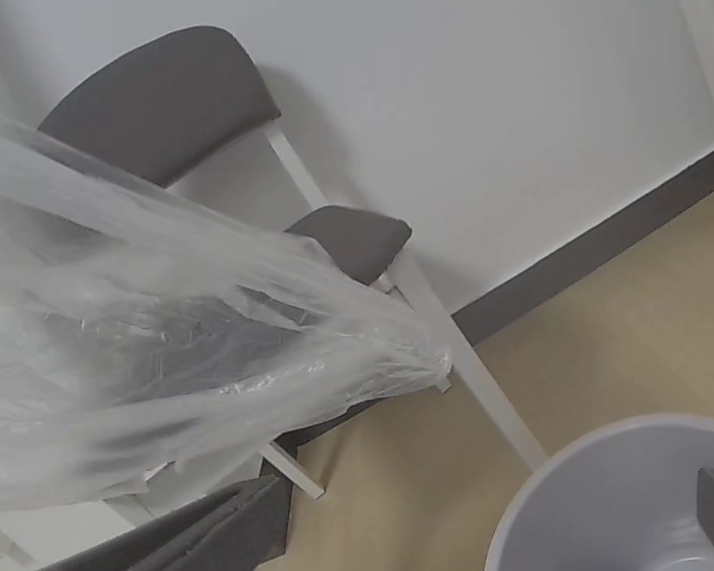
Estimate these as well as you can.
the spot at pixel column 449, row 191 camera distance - 812 millimeters
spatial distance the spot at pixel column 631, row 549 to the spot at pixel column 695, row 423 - 188 millimeters
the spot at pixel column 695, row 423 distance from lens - 256 millimeters
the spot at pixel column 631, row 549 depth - 348 millimeters
